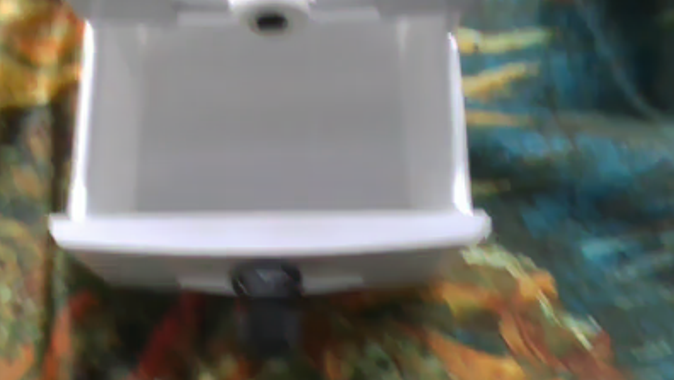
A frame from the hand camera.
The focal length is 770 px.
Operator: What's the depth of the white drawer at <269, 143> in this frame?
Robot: 396mm.
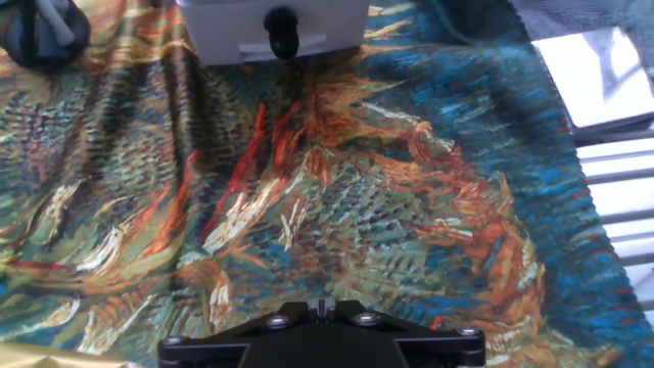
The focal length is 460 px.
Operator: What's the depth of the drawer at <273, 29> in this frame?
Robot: 387mm.
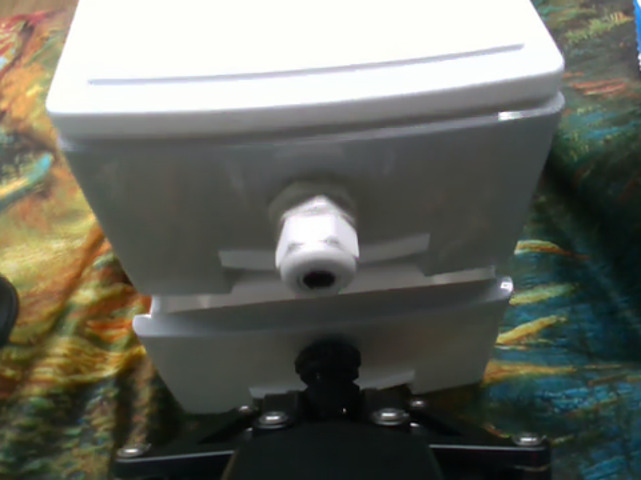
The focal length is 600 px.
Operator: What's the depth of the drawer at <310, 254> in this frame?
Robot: 186mm.
